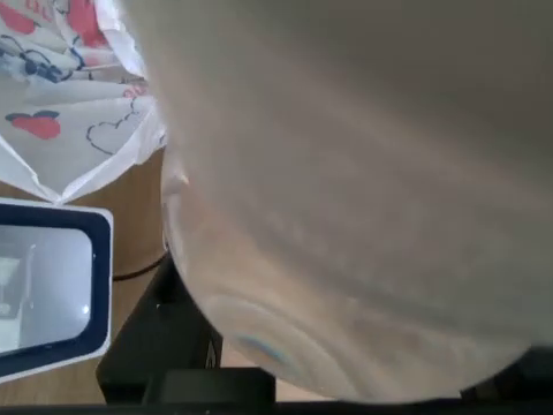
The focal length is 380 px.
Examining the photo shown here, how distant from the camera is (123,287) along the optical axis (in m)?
0.35

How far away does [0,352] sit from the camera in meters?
0.19

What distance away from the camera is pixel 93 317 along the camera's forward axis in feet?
0.78

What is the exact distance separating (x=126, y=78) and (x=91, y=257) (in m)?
0.17

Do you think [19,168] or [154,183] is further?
[154,183]

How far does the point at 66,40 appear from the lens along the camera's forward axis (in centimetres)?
31.3

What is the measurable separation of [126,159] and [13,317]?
0.358ft

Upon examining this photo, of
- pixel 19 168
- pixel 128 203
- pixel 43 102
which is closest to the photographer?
pixel 19 168

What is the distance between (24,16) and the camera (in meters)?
0.28

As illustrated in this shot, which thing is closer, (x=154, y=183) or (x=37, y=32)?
(x=37, y=32)

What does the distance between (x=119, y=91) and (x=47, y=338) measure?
7.88 inches

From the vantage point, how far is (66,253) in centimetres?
23.2

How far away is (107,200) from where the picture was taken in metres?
0.34

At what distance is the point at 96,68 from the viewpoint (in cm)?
33.2

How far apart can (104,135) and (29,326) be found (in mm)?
143

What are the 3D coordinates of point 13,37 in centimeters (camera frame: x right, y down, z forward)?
(-18.9, -12.2, 27.4)

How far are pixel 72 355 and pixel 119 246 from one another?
0.14 meters

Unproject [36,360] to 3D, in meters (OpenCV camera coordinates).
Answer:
(-0.130, 0.083, 0.207)

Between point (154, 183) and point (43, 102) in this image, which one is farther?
point (154, 183)

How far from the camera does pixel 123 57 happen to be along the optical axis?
0.33 meters

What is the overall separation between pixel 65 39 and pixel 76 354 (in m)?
0.25

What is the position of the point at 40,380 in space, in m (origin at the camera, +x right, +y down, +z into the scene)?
(-0.169, 0.125, 0.274)

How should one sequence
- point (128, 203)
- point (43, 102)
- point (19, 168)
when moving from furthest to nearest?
point (128, 203) > point (43, 102) > point (19, 168)
